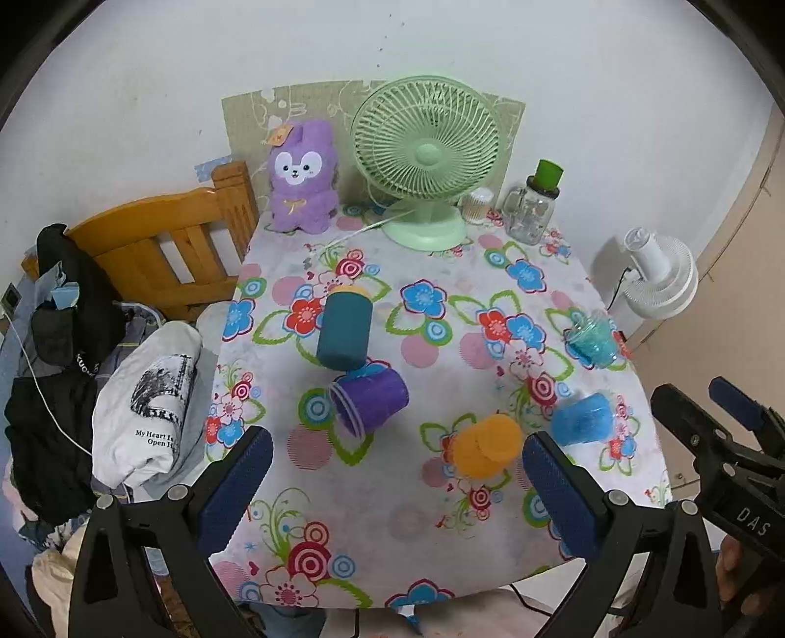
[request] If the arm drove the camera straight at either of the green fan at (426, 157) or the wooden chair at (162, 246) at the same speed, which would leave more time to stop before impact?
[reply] the wooden chair
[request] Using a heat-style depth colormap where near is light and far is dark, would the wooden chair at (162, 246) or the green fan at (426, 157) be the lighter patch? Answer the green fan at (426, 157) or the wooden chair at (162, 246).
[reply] the green fan
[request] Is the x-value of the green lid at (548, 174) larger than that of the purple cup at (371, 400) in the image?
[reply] yes
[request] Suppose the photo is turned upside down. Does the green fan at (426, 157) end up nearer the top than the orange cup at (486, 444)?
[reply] no
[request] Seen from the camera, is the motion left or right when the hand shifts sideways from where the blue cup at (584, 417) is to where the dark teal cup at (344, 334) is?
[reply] left
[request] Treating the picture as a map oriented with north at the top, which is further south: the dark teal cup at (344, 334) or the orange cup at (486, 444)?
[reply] the orange cup
